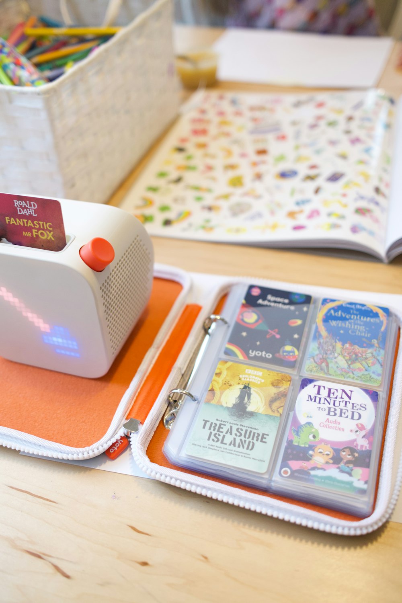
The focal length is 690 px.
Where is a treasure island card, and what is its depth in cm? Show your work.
Pixel: (239, 417)
Edges: (217, 463), (262, 369)
Apparent size = √((262 − 217)² + (463 − 369)²) = 104 px
Physical size ≈ 6.9 cm
Depth = focal length × physical size ÷ apparent size = 690 × 6.9 ÷ 104 = 45.8 cm
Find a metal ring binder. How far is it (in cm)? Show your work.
Pixel: (190, 372)
Edges: (166, 427), (216, 314)
Apparent size = √((216 − 166)² + (427 − 314)²) = 124 px
Physical size ≈ 8.9 cm
Depth = focal length × physical size ÷ apparent size = 690 × 8.9 ÷ 124 = 49.5 cm
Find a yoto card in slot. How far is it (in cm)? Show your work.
Pixel: (330, 440)
Edges: (318, 501), (340, 384)
Apparent size = √((340 − 318)² + (501 − 384)²) = 119 px
Physical size ≈ 7.6 cm
Depth = focal length × physical size ÷ apparent size = 690 × 7.6 ÷ 119 = 44.1 cm
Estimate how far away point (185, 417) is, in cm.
45.9
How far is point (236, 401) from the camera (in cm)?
46.2
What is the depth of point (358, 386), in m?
0.47
